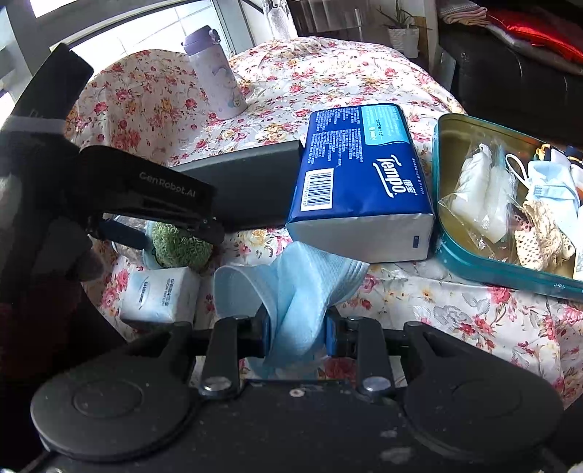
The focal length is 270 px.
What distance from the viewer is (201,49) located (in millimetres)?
348

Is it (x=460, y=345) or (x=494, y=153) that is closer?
(x=460, y=345)

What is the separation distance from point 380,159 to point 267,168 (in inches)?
3.78

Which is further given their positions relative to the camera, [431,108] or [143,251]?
[431,108]

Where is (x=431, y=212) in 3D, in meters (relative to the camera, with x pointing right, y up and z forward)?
(0.082, 0.017, 0.153)

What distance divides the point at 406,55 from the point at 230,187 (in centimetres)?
106.6

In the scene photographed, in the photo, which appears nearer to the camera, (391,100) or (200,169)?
(200,169)

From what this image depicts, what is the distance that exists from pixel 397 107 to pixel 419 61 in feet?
3.292

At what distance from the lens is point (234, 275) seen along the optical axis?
5.46 inches

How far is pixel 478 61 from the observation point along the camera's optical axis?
0.630 m

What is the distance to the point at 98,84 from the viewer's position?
11.88 inches

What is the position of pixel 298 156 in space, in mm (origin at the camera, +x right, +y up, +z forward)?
(0, 69, 218)

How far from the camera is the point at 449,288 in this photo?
172 millimetres

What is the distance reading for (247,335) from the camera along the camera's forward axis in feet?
0.301

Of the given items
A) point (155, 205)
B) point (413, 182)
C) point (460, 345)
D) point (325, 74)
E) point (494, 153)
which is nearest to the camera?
point (460, 345)

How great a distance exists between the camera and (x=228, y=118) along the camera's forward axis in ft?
1.500

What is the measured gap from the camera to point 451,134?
260mm

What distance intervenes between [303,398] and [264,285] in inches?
2.94

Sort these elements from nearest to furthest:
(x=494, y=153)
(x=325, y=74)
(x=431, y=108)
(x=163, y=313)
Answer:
1. (x=163, y=313)
2. (x=494, y=153)
3. (x=431, y=108)
4. (x=325, y=74)

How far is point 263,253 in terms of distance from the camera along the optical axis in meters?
0.237

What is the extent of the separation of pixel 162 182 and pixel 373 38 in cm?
108.2

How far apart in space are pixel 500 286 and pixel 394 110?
18.2 centimetres

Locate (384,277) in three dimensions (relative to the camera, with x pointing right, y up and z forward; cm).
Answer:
(6.4, -2.7, 19.4)
